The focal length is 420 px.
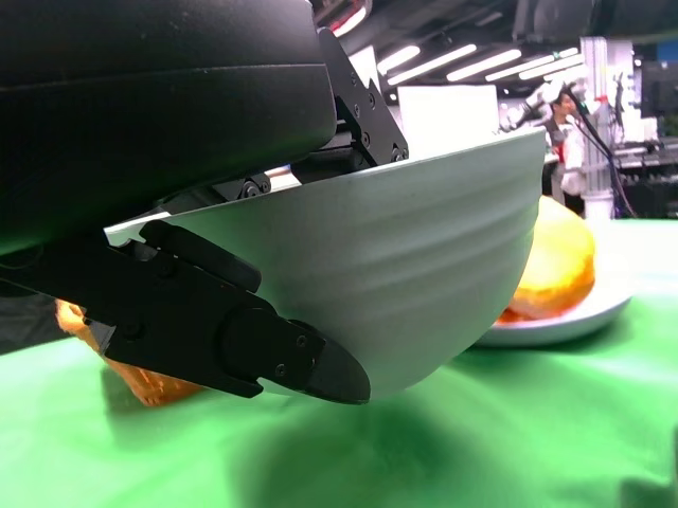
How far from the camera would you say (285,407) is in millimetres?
270

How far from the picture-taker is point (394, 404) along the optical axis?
0.833ft

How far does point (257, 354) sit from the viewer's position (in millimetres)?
126

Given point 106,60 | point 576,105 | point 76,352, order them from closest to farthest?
1. point 106,60
2. point 76,352
3. point 576,105

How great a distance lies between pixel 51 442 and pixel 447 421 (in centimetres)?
25.7

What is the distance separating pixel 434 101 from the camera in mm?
4627

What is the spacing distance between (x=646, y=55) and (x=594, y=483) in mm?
3335

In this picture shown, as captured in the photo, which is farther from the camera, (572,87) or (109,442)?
(572,87)

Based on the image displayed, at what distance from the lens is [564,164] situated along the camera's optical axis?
263.9cm

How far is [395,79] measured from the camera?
208.53 inches

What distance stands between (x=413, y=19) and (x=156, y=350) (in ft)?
17.907

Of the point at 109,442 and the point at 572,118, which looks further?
the point at 572,118

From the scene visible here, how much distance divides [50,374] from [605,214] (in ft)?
9.275

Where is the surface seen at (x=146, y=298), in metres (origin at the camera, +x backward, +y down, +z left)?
(-0.104, 0.011, 0.050)

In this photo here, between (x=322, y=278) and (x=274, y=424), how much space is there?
14.5 cm

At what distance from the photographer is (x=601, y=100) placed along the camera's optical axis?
2.450 meters

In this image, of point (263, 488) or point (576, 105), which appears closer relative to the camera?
point (263, 488)

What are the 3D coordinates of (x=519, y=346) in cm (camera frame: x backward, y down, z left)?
(-29.4, 6.5, -12.3)

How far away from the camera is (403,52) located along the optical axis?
17.178ft

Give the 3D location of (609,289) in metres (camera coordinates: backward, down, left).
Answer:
(-0.329, 0.027, -0.210)

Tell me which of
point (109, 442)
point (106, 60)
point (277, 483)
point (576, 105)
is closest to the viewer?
point (106, 60)

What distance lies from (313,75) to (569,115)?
112.75 inches

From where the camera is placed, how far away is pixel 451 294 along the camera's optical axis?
171 mm
